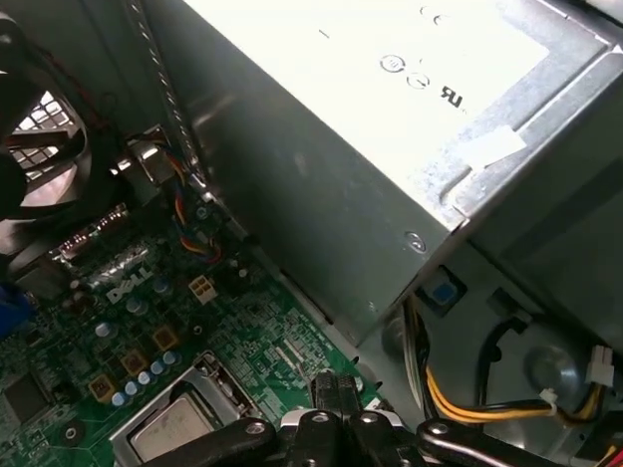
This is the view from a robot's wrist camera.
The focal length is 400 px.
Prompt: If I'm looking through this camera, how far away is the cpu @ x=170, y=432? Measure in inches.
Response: 7.2 inches

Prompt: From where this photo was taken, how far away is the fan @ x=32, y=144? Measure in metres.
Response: 0.160 metres

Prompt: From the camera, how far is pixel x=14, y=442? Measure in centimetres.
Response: 18.5 centimetres

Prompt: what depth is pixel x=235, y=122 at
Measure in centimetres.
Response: 14.1 centimetres

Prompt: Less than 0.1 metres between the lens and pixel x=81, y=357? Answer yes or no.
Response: no

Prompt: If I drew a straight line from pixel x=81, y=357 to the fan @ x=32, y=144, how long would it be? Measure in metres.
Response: 0.110 metres

